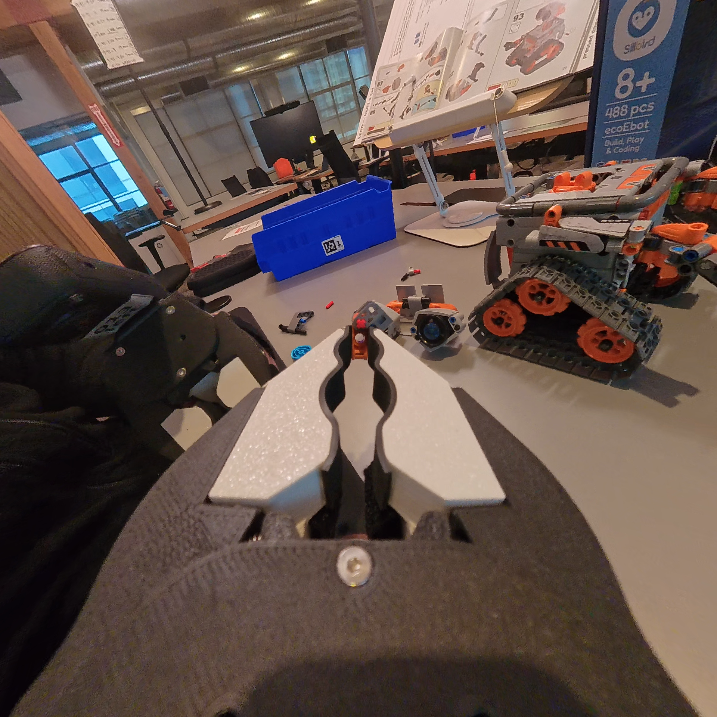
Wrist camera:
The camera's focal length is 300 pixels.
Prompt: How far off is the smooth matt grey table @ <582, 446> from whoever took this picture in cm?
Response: 19.1 centimetres

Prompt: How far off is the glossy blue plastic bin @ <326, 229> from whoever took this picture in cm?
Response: 58.1 centimetres

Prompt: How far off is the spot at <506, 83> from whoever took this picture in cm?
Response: 38.7 centimetres

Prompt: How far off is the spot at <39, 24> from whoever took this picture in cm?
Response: 323.7 centimetres

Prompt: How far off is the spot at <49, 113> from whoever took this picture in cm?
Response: 422.0 centimetres

